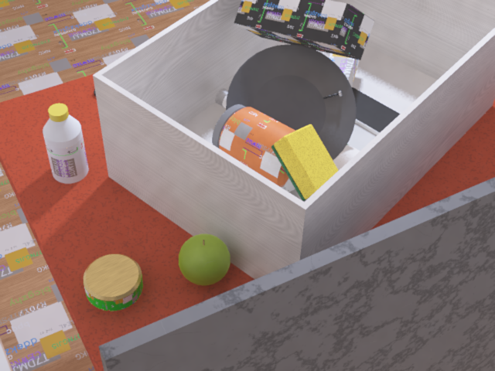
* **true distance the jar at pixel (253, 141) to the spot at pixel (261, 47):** 0.4m.
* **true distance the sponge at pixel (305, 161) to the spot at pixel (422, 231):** 0.2m.
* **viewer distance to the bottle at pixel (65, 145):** 1.3m.
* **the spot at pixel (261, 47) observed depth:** 1.5m.
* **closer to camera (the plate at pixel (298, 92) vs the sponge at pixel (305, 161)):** The sponge.
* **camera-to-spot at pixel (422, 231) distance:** 1.0m.
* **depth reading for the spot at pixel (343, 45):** 1.2m.
